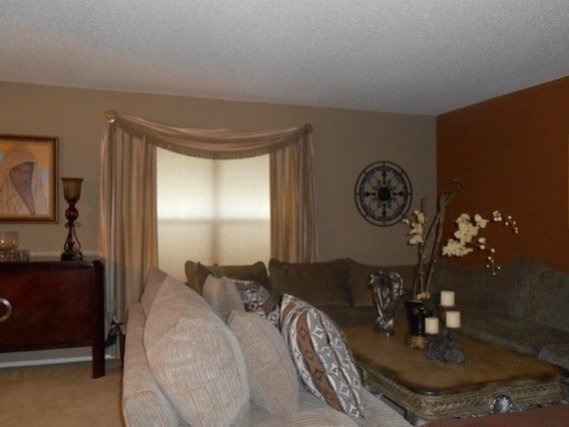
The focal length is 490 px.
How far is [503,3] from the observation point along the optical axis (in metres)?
2.71

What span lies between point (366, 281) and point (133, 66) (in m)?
2.73

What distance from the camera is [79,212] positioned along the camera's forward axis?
4.41m

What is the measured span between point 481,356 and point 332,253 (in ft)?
8.49

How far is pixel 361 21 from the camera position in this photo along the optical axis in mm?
2937

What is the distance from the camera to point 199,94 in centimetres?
468

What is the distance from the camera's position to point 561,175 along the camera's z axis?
13.7 ft

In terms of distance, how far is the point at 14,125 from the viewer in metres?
4.22

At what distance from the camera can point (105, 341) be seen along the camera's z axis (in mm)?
4136

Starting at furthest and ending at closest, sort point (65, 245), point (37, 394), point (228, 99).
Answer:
point (228, 99) → point (65, 245) → point (37, 394)

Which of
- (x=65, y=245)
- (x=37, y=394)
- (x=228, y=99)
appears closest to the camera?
(x=37, y=394)

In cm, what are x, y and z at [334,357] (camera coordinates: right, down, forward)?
(19, 55, 190)

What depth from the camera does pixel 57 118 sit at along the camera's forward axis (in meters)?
4.35

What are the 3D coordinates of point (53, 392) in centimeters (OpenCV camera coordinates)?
(-169, 131, 354)

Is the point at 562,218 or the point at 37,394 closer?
the point at 37,394

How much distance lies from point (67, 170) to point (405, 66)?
302 centimetres

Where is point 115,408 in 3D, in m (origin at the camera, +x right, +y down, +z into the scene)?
(-1.14, 1.31, 3.27)

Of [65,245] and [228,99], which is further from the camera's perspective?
[228,99]

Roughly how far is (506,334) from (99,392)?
296cm

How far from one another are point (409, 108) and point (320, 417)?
4.21m

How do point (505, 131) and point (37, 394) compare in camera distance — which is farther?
point (505, 131)

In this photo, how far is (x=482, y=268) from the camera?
4.46m

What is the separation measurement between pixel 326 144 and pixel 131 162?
201cm
